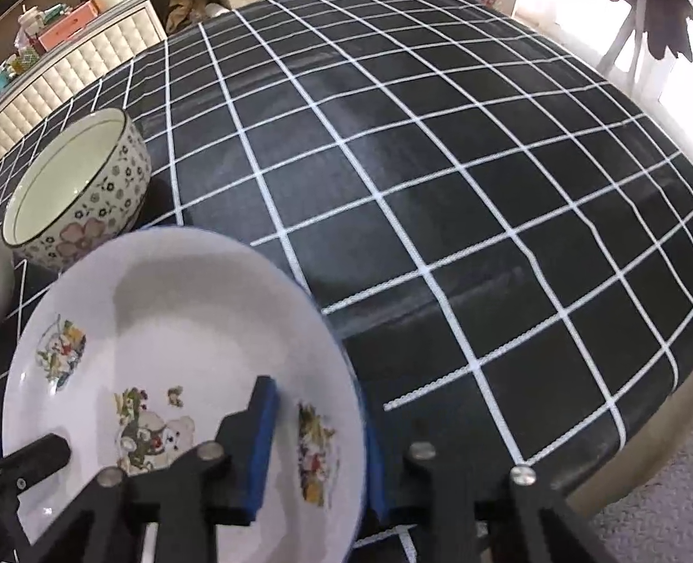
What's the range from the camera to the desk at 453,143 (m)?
0.184 meters
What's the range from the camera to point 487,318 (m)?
0.137 meters
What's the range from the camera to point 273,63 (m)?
0.247 meters
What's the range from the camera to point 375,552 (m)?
0.097 meters
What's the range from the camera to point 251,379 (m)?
0.123 meters
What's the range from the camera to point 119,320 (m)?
0.136 meters
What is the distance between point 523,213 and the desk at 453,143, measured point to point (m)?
0.059 meters
